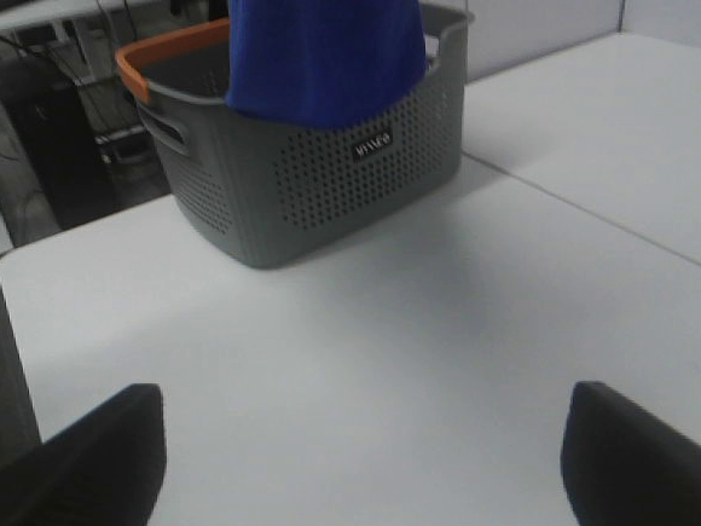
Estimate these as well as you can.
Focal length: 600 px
Question: What's the spacing between the jaw tips and the towel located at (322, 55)? In millimetres, please. Tell me briefly.
Answer: That's about 380 mm.

